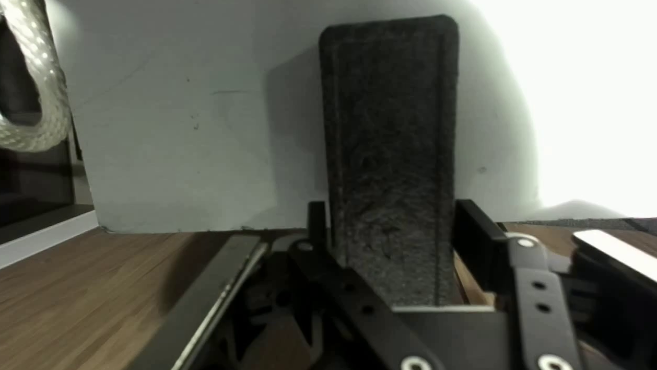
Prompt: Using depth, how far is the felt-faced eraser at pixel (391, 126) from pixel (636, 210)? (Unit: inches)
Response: 4.4 in

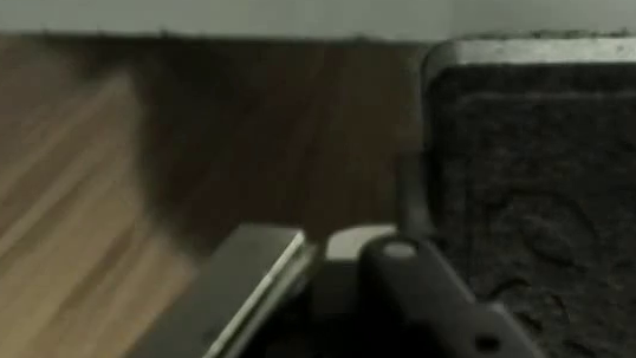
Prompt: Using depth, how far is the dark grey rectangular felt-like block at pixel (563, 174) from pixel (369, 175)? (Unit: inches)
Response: 25.0 in

